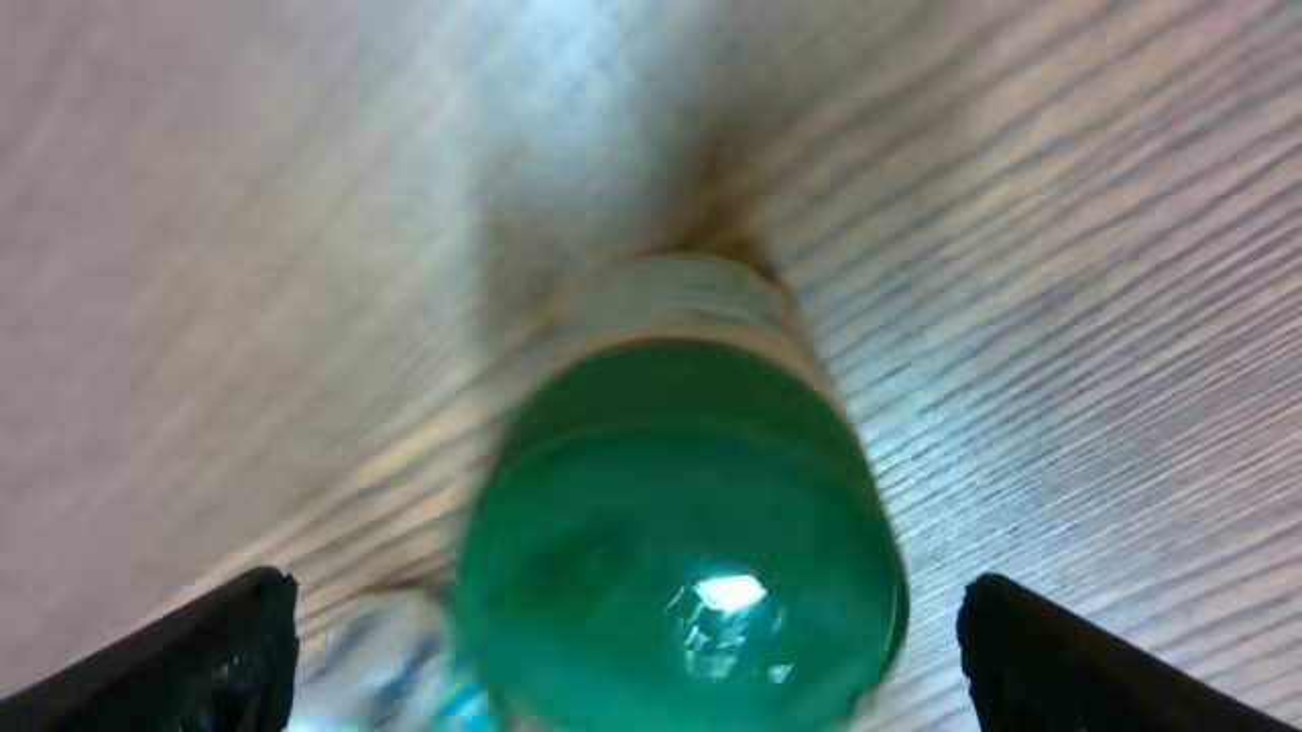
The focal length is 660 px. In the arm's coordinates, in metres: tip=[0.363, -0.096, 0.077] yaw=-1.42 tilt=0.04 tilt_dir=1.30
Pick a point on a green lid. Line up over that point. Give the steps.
Green lid: pixel (684, 592)
Where the gripper would land: (643, 605)
Gap right in the picture ≈ 0.006 m
Gap up in the picture ≈ 0.004 m
Picture right, in the arm's axes = (cos(yaw), sin(yaw)) = (cos(-1.42), sin(-1.42)) = (0.150, -0.989)
Picture up, in the arm's axes = (-sin(yaw), cos(yaw)) = (0.989, 0.150)
Move = gap right * picture right + gap up * picture up = 0.006 * (0.150, -0.989) + 0.004 * (0.989, 0.150) = (0.005, -0.005) m
New position = tip + move = (0.363, -0.096) + (0.005, -0.005) = (0.368, -0.101) m
Distance to move = sqrt(0.005^2 + (-0.005)^2) = 0.007 m
Lined up to begin with (within 0.02 m)? 0.007 < 0.02, so yes
